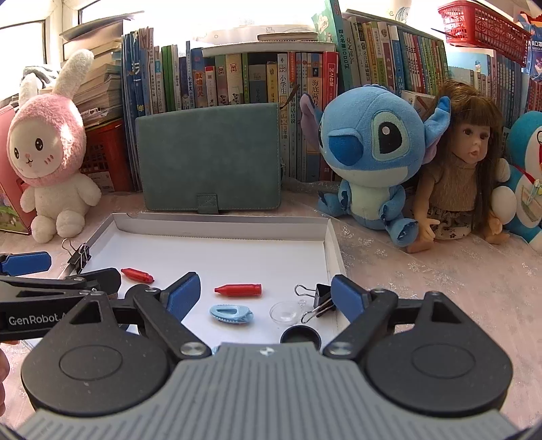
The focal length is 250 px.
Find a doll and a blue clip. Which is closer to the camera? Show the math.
Doll: at (457, 162), depth ≈ 27.1 cm
Blue clip: at (231, 314), depth ≈ 21.0 cm
Compare the depths: 21.0 < 27.1
Closer: blue clip
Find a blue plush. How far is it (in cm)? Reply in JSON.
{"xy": [369, 148], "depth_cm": 24.9}
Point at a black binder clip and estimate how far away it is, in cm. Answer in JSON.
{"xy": [318, 300], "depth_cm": 21.1}
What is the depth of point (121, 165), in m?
0.402
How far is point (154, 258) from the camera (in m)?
0.285
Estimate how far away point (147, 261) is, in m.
0.280
